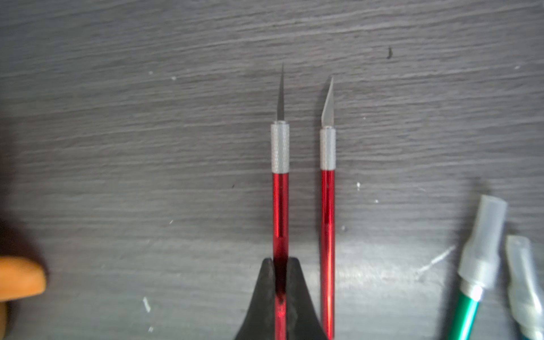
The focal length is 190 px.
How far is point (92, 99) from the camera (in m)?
0.12
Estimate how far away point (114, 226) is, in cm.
12.4
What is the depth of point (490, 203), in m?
0.09
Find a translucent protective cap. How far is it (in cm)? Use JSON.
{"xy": [480, 261], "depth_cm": 9.1}
